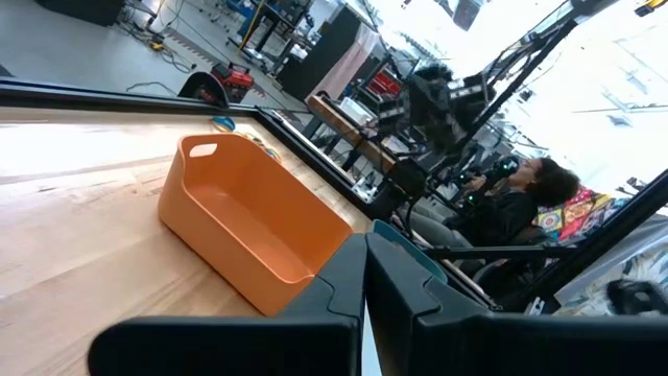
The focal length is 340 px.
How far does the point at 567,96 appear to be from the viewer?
3940 millimetres

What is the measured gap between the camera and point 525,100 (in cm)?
411.0

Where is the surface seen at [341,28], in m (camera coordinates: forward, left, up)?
(4.129, -0.069, 1.988)

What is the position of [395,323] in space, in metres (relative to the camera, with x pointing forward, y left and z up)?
(0.071, -0.012, -0.028)

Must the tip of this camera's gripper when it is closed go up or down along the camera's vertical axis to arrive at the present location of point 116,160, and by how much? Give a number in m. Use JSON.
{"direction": "up", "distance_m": 0.052}

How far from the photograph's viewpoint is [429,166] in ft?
2.342

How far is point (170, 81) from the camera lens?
3.254 meters

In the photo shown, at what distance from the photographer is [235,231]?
0.392 meters

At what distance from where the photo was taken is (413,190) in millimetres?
732

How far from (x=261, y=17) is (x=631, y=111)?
4.629m

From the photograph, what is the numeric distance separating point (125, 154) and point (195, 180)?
8.0cm

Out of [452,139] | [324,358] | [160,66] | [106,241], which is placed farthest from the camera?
[160,66]

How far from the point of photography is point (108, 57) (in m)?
2.777

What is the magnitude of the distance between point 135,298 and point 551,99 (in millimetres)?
4795

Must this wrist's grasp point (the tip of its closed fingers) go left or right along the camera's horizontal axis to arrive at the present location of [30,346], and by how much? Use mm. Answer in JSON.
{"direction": "left", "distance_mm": 183}

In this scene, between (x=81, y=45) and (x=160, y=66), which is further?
(x=160, y=66)

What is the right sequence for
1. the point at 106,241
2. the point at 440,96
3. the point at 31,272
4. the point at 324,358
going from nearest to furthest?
the point at 324,358, the point at 31,272, the point at 106,241, the point at 440,96

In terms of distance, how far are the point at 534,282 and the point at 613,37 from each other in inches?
170.80

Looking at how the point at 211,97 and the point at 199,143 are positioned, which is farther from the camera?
the point at 211,97

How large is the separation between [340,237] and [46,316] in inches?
11.17

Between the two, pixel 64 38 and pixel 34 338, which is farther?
pixel 64 38

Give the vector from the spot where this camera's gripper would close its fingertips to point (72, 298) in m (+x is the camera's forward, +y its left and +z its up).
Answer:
(0.114, 0.186, -0.053)

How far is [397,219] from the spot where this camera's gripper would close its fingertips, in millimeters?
715

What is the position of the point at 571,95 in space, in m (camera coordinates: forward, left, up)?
(3.922, -2.758, 1.118)

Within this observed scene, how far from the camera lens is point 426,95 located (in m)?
0.531

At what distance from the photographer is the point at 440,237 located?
2.078 m

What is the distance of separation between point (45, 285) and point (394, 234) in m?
0.428
